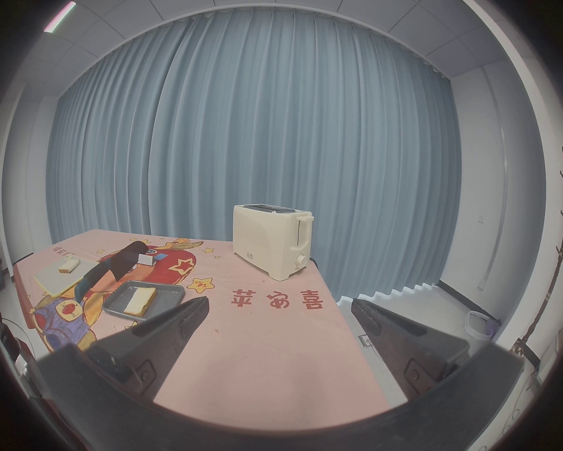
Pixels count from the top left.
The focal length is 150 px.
Which has the larger depth value, pixel (231, 361) or pixel (210, 131)?
A) pixel (231, 361) B) pixel (210, 131)
Answer: B
Pixel (279, 176) is less than 50 cm from camera, true?
A) Yes B) No
Answer: B
What's the depth of pixel (218, 178) in this frame?
A) 97.0 cm B) 304.6 cm C) 171.9 cm
Answer: A
hey which is further back, pixel (373, 178) or pixel (169, 281)
A) pixel (169, 281) B) pixel (373, 178)
Answer: B
Pixel (343, 180) is less than 40 cm from camera, true?
A) No B) Yes
Answer: A
If you measured straight from pixel (343, 180) to pixel (218, 178) with a ruler, what would you get?
A) 133.7 cm B) 88.1 cm
Answer: B
